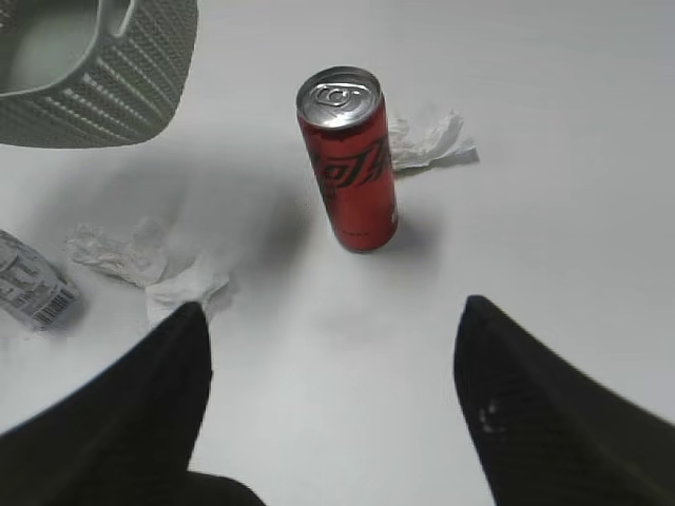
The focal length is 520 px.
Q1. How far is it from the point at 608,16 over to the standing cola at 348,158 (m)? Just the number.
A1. 0.369

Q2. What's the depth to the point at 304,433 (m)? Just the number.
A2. 0.347

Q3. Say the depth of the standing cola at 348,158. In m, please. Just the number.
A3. 0.320

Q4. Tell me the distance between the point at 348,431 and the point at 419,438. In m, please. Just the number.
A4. 0.046

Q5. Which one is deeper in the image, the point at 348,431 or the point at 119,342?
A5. point at 119,342

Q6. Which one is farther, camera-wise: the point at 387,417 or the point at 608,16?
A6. point at 608,16

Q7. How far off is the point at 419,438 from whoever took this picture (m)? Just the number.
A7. 0.334

